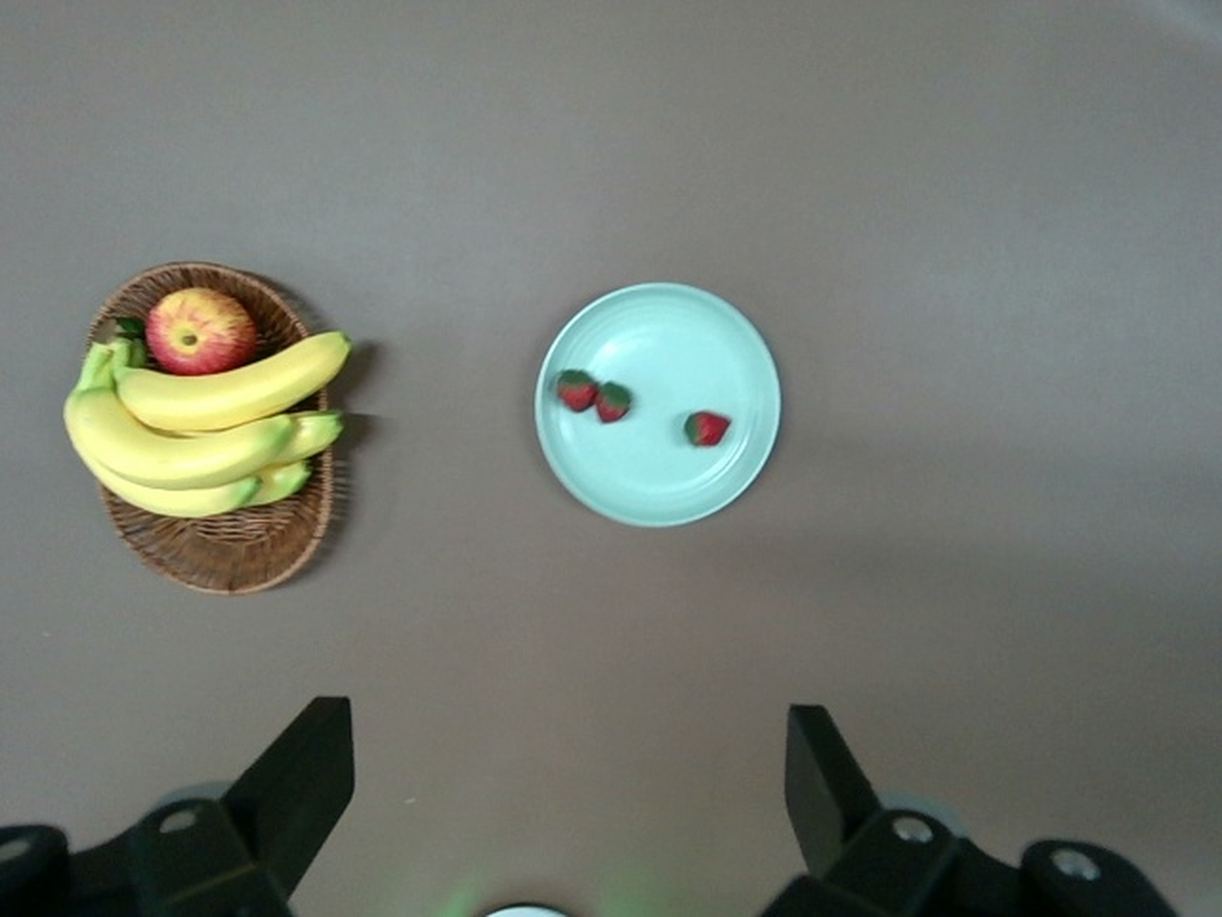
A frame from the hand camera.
Q1. Which side of the image, left or right, is nearer to the basket @ [239, 553]?
A1. Left

Q2. To slip past the basket @ [239, 553] without contact, should the gripper travel along the right or left part of the frame?
A2. Right

